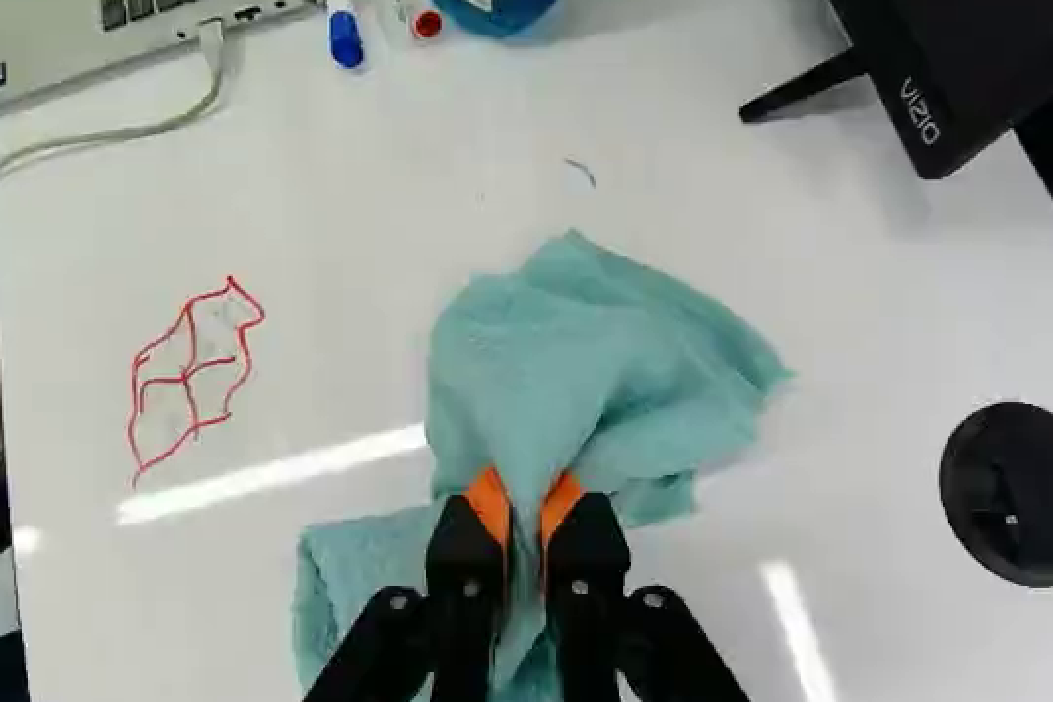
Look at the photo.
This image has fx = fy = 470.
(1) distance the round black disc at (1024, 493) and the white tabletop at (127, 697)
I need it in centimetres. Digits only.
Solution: 45.0
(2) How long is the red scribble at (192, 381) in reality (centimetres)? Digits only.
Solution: 10.1
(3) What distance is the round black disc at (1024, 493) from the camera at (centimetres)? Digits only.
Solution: 22.8
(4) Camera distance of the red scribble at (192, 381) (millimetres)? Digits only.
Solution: 252
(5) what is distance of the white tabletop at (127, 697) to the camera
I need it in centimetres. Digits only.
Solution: 22.1
